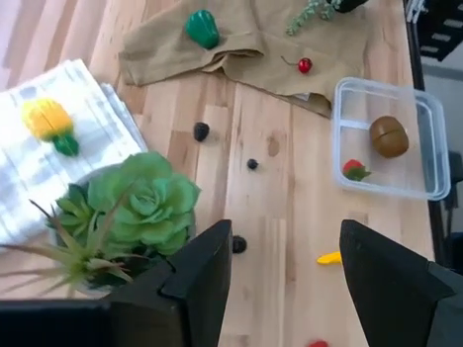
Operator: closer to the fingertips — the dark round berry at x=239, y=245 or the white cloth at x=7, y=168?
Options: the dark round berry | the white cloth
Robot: the dark round berry
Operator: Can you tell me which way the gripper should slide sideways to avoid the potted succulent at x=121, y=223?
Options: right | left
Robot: right
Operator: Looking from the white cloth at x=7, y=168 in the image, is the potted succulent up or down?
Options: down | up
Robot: down
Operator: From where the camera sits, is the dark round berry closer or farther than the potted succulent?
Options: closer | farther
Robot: farther
